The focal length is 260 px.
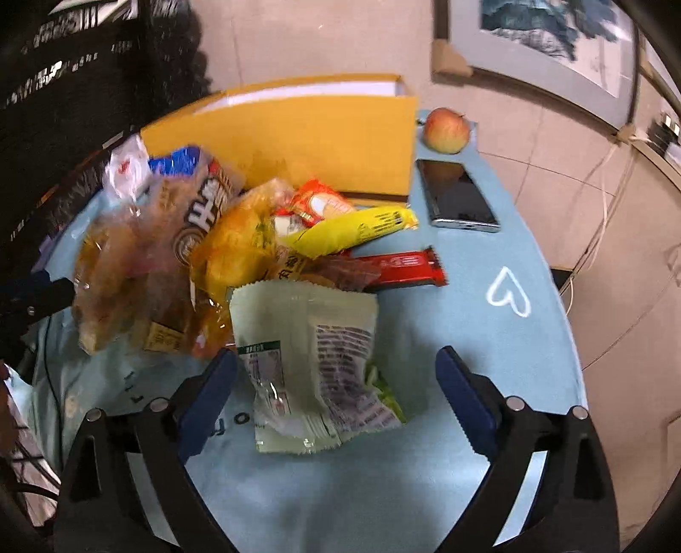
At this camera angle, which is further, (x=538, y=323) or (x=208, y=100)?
(x=208, y=100)

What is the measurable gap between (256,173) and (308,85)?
236 millimetres

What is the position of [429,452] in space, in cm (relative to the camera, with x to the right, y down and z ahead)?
(5.2, 9.9, 11.8)

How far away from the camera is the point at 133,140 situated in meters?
0.346

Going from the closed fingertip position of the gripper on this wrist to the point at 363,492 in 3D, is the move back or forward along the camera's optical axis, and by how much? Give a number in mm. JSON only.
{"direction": "back", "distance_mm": 23}

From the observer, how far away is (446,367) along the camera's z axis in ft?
0.320

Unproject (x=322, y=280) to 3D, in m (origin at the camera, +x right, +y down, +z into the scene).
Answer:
(-0.010, 0.001, 0.169)

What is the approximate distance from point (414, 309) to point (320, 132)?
17.5 centimetres

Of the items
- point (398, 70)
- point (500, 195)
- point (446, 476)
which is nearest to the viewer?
point (446, 476)

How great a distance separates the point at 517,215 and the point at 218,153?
35.0 cm

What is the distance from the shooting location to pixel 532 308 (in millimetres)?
174

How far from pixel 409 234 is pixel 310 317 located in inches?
5.86

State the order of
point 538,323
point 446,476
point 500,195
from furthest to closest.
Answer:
point 500,195 → point 538,323 → point 446,476

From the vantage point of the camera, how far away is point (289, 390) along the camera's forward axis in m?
0.114

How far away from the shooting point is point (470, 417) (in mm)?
74

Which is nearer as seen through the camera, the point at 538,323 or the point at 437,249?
the point at 538,323

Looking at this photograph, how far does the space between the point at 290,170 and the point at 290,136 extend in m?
0.039

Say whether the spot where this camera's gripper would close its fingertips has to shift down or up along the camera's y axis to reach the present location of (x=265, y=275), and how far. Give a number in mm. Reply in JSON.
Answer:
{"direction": "up", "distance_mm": 39}

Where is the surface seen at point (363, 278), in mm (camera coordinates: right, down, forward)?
(18, 0, 182)

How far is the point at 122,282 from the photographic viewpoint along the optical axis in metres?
0.134

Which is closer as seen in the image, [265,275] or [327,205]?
[265,275]

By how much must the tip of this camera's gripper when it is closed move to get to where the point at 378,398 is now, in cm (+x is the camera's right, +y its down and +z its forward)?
(2.0, 2.6, -0.4)

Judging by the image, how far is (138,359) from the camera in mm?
159

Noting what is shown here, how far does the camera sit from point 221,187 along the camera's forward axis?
18.0cm

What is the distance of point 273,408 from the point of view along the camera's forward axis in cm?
11.5

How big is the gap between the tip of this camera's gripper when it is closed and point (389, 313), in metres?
0.065

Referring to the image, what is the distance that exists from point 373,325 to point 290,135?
19.0 cm
